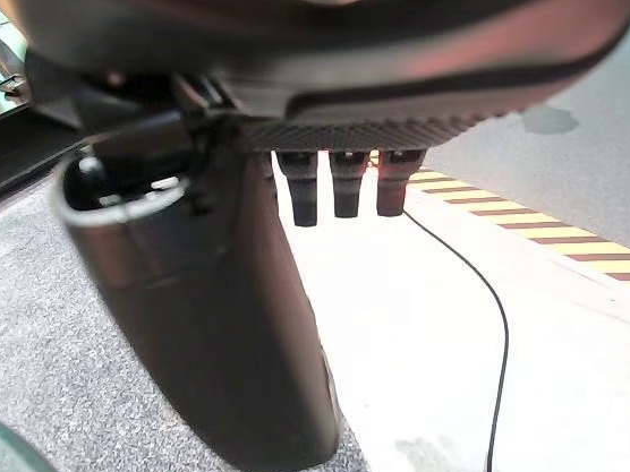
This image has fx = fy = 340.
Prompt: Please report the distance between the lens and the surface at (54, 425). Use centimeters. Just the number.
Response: 39.4

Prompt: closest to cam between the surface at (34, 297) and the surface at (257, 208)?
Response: surface at (257, 208)

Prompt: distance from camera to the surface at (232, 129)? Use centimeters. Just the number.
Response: 6.0

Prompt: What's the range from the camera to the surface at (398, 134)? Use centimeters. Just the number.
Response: 7.3

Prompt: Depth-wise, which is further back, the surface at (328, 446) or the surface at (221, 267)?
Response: surface at (328, 446)

